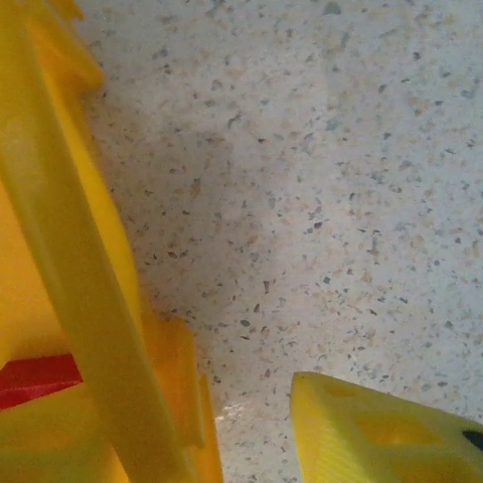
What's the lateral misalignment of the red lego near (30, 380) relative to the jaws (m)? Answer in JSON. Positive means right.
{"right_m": -0.058}
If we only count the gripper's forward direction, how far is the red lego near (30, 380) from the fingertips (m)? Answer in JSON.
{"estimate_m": 0.025}
